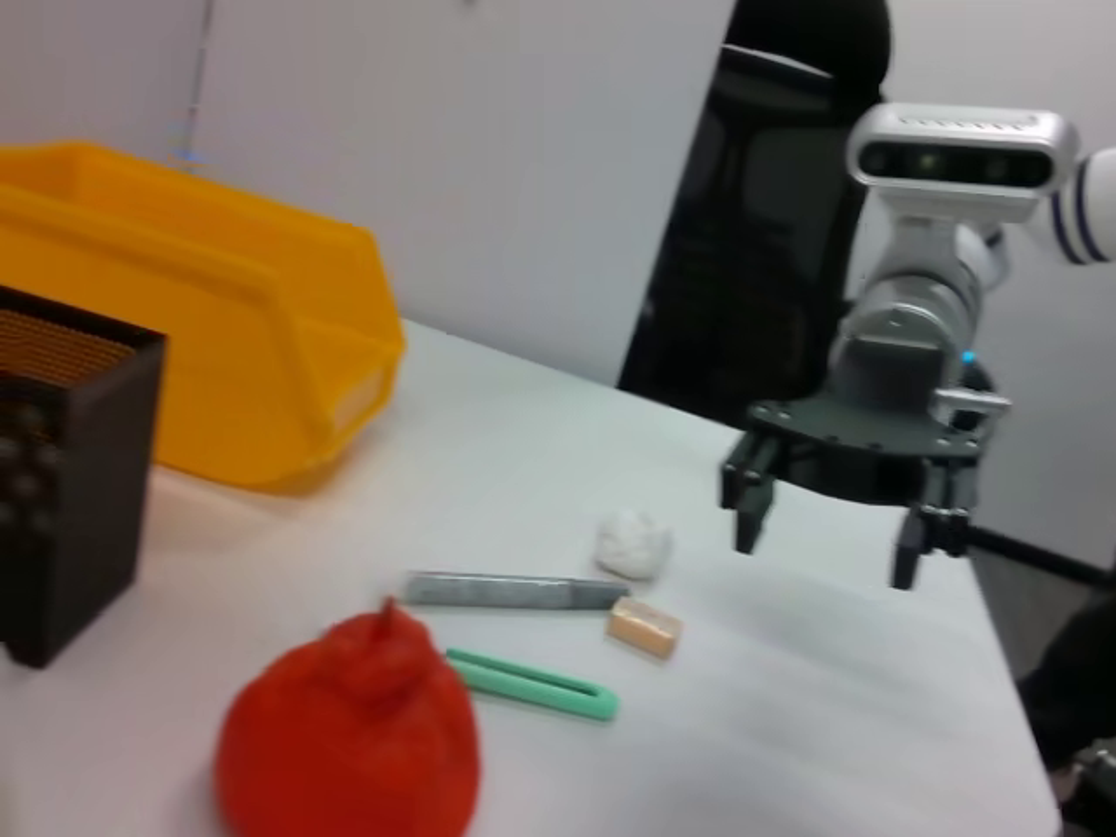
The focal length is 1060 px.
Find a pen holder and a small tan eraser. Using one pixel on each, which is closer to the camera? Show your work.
Pen holder: at (91, 513), depth ~ 37.9 cm
Small tan eraser: at (640, 626), depth ~ 49.4 cm
Compare the depths: 37.9 < 49.4
Answer: pen holder
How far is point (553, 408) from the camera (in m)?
0.768
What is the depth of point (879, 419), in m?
0.414
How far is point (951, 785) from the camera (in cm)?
46.4
